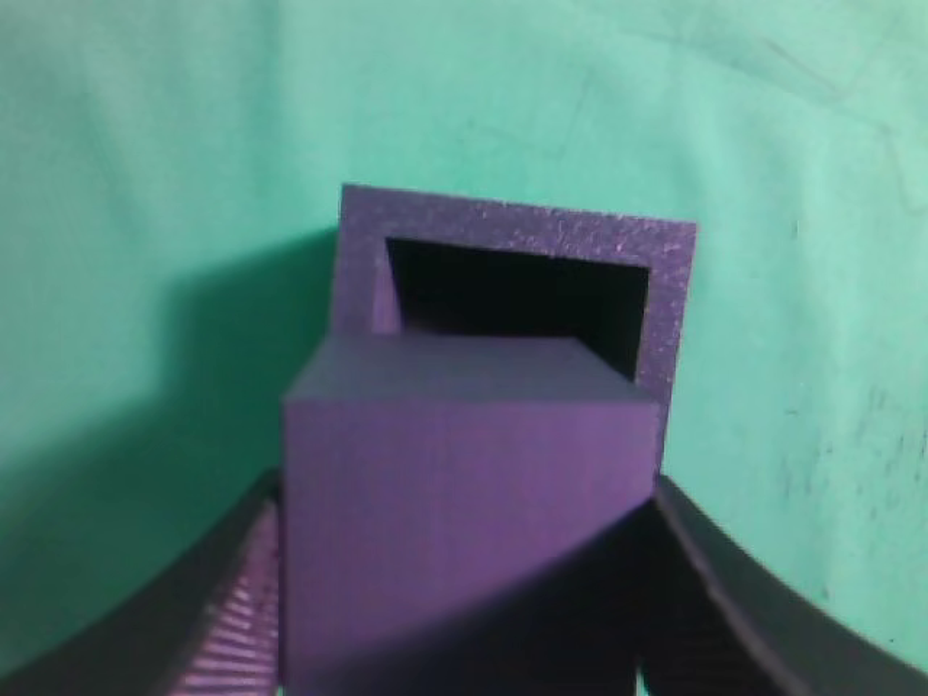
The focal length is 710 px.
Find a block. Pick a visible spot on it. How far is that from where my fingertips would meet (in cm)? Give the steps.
Where the fingertips would meet: pixel (460, 471), depth ≈ 12.1 cm
Block: pixel (456, 463), depth ≈ 9.5 cm
Ahead = object depth - fingertip depth = 9.5 - 12.1 = -2.6 cm
Right of the fingertips ≈ 0.0 cm
Down from the fingertips ≈ -0.6 cm
Total distance = √(ahead² + right² + down²) = √((-2.6)² + 0.0² + (-0.6)²) = 2.7 cm
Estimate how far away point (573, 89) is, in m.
0.239
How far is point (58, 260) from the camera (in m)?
0.254
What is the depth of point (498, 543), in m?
0.097
